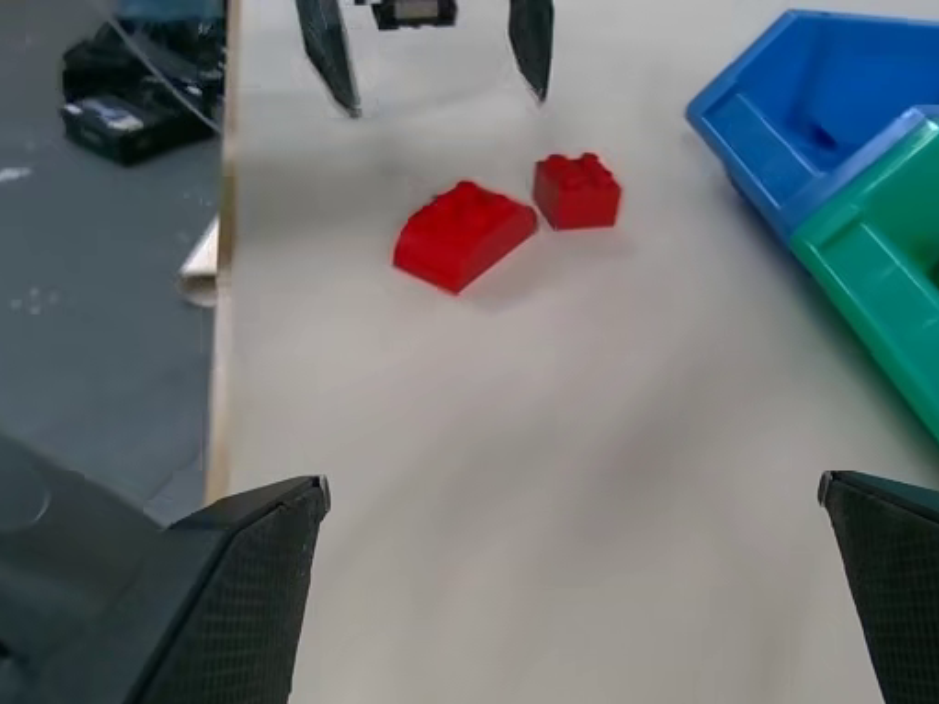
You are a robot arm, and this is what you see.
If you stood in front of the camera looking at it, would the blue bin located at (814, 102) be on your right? no
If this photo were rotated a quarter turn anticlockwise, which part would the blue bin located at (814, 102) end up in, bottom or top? top
